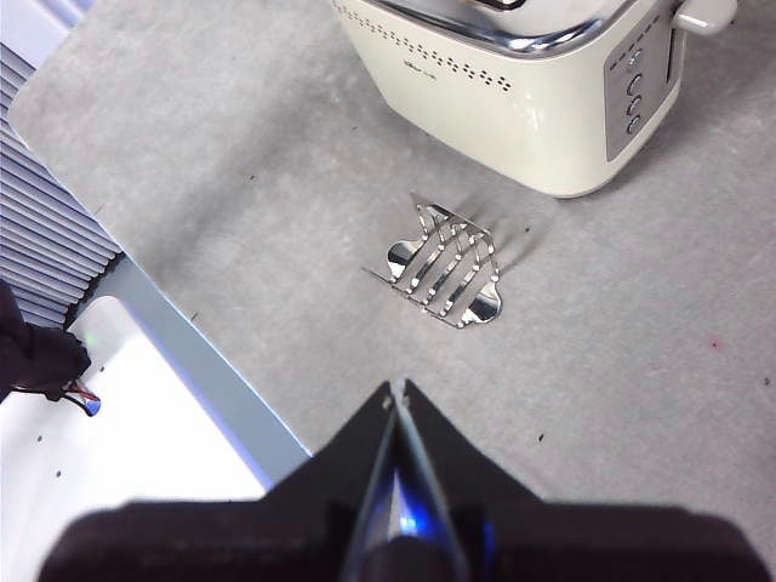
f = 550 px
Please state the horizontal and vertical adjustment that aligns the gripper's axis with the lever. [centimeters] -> 17.3 cm right / 9.9 cm up.
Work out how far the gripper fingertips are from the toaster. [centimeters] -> 25.4 cm.
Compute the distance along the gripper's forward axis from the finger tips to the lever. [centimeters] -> 23.5 cm.
